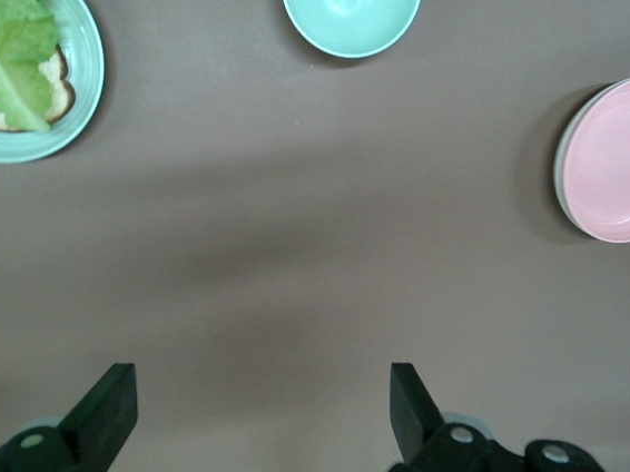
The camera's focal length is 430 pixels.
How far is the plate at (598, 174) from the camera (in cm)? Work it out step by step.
Physical size: about 18.0 cm
Edges: (599, 92), (599, 238)
Apparent size = 238 - 92 = 146 px
Distance from the camera = focal length * physical size / apparent size = 430 * 18.0 / 146 = 53.0 cm
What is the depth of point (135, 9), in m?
0.424
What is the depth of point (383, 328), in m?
0.547
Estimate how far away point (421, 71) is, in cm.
47.5
